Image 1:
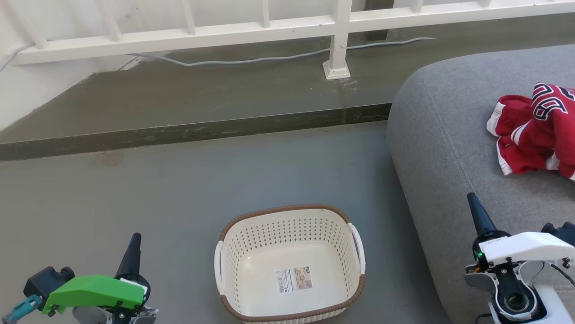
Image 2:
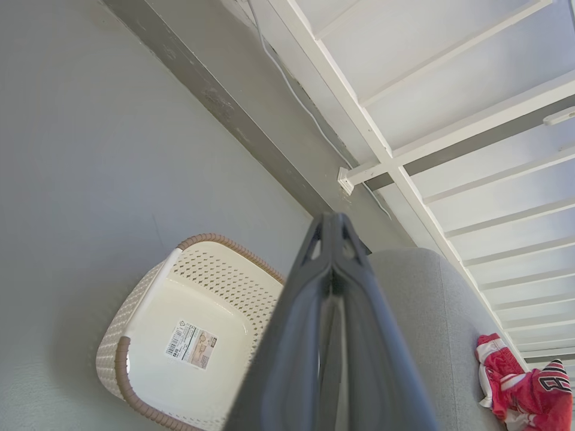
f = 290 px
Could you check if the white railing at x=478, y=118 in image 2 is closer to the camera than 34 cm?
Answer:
no
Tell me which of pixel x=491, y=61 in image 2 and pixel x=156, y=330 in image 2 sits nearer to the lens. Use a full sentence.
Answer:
Looking at pixel x=491, y=61 in image 2 and pixel x=156, y=330 in image 2, what sits nearer the lens is pixel x=156, y=330 in image 2.
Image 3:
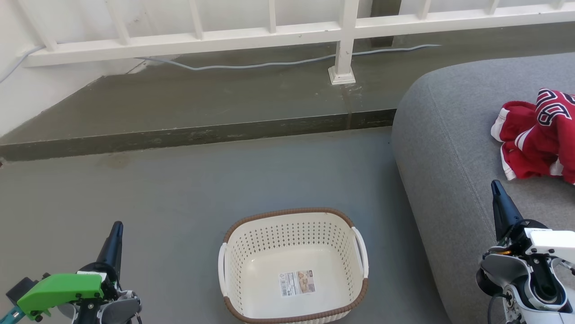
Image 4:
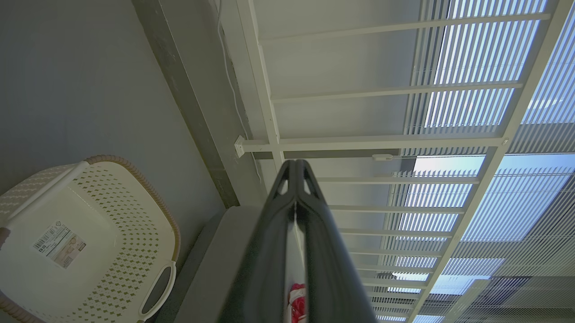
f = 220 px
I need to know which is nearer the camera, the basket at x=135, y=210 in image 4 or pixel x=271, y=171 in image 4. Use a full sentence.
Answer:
Of the basket at x=135, y=210 in image 4 and pixel x=271, y=171 in image 4, the shallower in depth is the basket at x=135, y=210 in image 4.
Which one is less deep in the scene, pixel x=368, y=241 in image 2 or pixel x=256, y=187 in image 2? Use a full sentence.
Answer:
Of the two, pixel x=368, y=241 in image 2 and pixel x=256, y=187 in image 2, the one nearest the camera is pixel x=256, y=187 in image 2.
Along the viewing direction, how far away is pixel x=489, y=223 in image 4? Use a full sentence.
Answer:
The camera is separated from pixel x=489, y=223 in image 4 by 115.9 cm.
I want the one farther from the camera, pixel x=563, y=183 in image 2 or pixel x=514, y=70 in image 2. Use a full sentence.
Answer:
When pixel x=563, y=183 in image 2 and pixel x=514, y=70 in image 2 are compared by camera distance, the farther is pixel x=563, y=183 in image 2.
